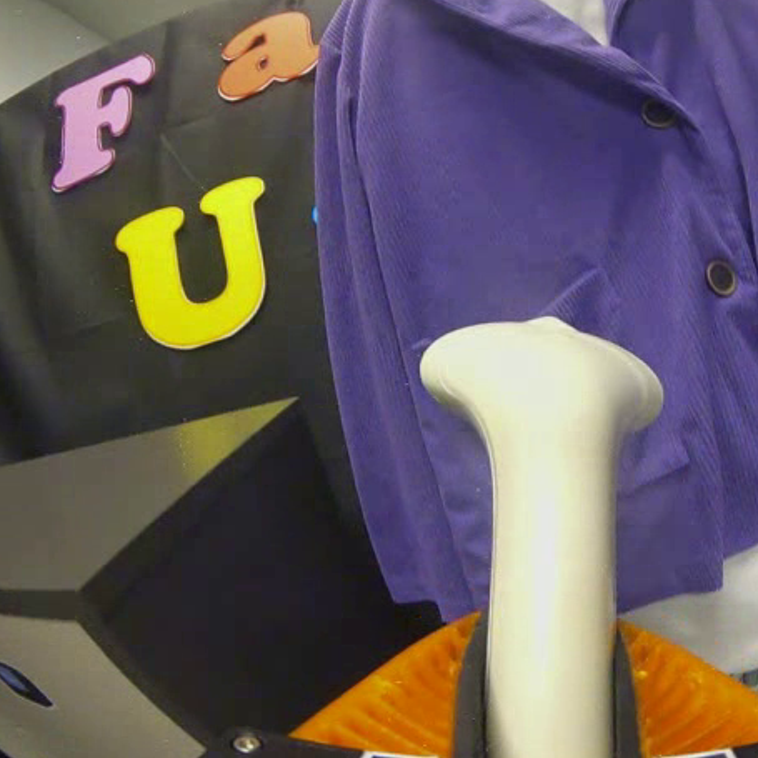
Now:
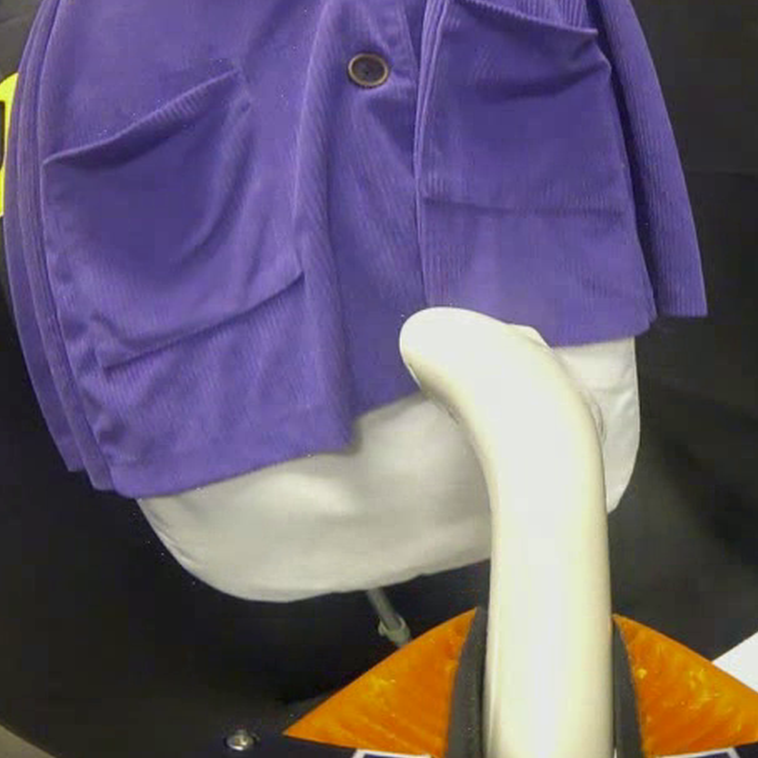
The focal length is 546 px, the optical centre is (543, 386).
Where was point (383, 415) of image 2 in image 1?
[737, 560]
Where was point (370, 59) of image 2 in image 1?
[721, 266]
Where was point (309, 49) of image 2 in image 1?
[668, 254]
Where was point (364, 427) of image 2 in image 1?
[723, 571]
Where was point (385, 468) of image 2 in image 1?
[732, 600]
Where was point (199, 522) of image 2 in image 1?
hidden
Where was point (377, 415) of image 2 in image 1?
[732, 561]
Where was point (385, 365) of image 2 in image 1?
[743, 525]
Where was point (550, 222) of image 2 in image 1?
out of view
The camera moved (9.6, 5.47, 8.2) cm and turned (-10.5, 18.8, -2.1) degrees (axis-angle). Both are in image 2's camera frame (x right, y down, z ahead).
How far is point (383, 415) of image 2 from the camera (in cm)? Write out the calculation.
Same point in image 1: (737, 560)
Lens distortion: too large to triangulate
Estimated depth ≈ 29.7 cm
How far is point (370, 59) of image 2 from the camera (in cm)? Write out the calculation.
Same point in image 1: (721, 266)
Lens distortion: too large to triangulate
Estimated depth ≈ 21.9 cm
